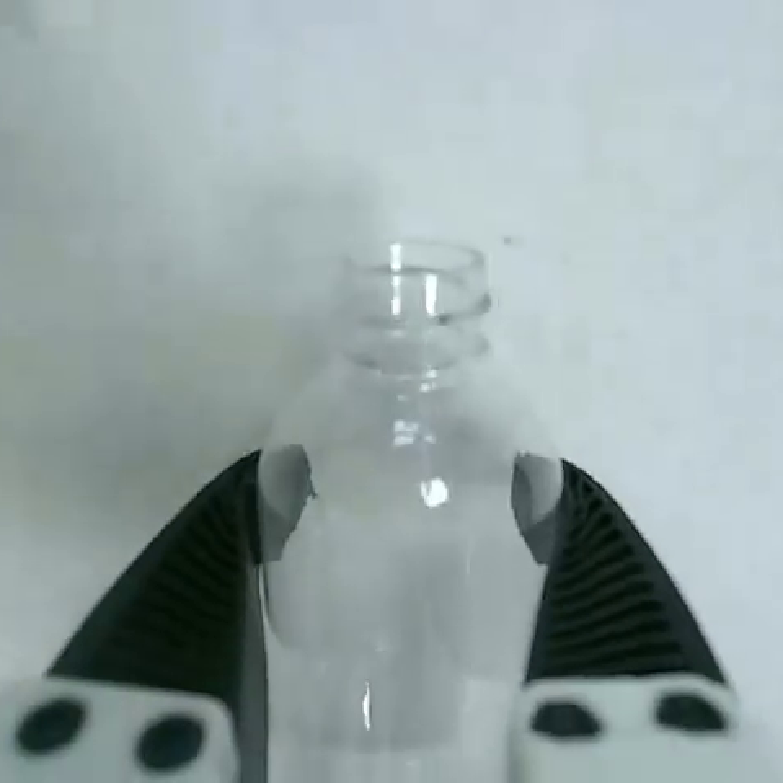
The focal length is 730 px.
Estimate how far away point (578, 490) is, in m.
0.121
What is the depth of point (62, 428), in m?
0.129
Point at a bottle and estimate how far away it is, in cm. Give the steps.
Pixel: (411, 473)
Opposite edges: (260, 512), (555, 512)
Size in pixels = 555 - 260 = 295 px
True size ≈ 4.8 cm
Distance from the camera = focal length · true size / size in pixels = 730 · 4.8 / 295 = 11.9 cm
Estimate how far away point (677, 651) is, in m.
0.087
